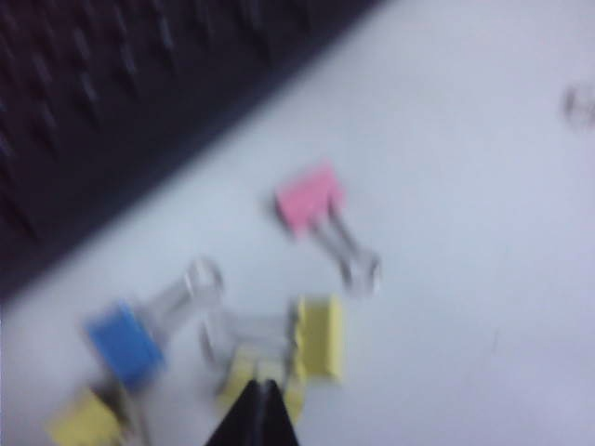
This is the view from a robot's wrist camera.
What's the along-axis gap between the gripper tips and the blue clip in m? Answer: Roughly 0.044 m.
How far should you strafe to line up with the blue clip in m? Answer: 0.054 m left or so.
